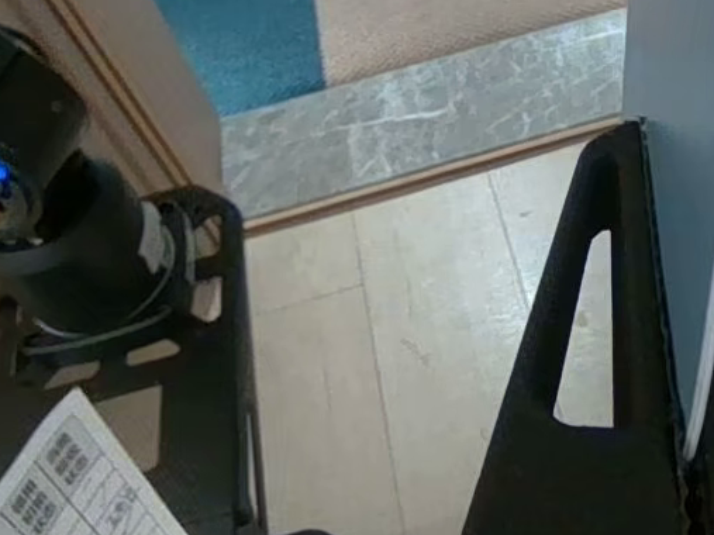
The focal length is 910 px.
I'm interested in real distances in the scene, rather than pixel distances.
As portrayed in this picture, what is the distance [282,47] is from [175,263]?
3.410 feet

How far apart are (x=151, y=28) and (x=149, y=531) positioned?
101.6 centimetres

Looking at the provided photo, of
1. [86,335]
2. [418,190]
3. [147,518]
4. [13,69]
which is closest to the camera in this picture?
[147,518]

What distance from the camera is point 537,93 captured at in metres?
1.294

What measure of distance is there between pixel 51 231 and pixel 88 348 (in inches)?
3.37

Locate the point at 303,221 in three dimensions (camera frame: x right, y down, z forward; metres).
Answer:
(-0.068, -0.065, 1.307)

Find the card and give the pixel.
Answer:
(707, 48)

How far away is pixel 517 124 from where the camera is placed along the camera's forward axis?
4.178 feet

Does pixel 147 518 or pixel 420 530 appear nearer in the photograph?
pixel 147 518

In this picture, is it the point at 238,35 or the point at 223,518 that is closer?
the point at 223,518

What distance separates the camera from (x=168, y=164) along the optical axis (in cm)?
117.4

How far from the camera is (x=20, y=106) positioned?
1.452ft

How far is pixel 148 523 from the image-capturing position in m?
0.335

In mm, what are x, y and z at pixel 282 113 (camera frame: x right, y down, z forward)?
(-107, -235, 1427)

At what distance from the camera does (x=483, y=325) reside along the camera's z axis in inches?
43.84

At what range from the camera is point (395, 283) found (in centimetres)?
119.6

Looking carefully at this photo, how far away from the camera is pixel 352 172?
1.312 m

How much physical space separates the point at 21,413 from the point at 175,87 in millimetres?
796
